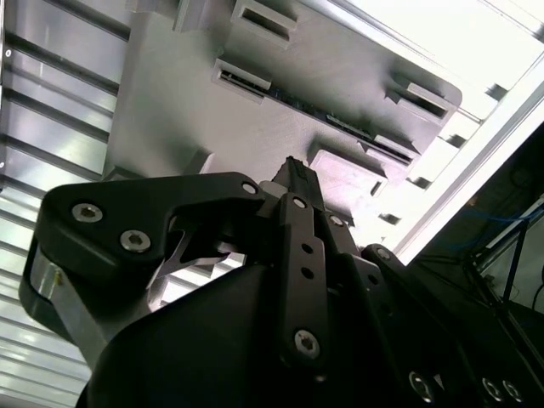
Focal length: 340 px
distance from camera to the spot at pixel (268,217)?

0.120 metres

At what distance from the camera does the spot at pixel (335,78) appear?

0.222 metres

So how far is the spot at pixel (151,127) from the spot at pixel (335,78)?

0.135 metres

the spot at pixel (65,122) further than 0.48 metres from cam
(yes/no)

no

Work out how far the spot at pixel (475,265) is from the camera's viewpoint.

1.187 metres

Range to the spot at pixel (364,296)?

0.088 metres

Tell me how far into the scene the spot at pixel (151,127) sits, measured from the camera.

0.246 metres

